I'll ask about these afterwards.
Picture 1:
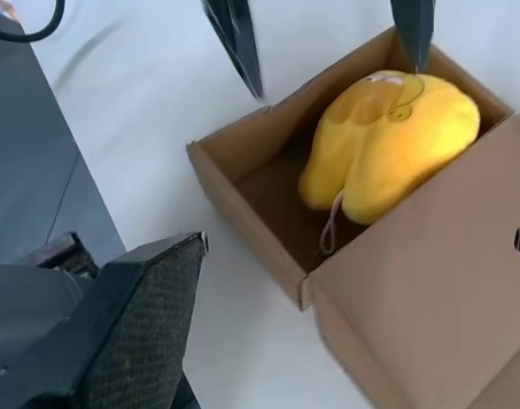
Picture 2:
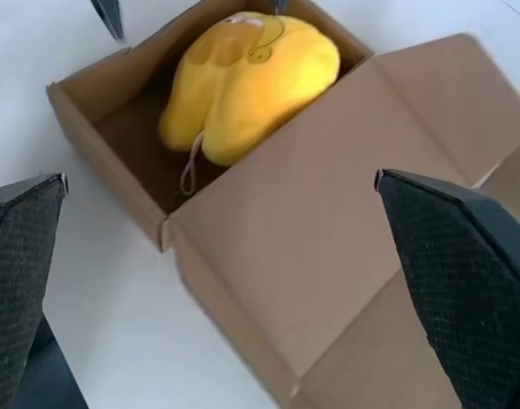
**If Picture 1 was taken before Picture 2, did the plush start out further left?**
no

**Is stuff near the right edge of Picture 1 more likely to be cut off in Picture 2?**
no

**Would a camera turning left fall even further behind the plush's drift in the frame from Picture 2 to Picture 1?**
yes

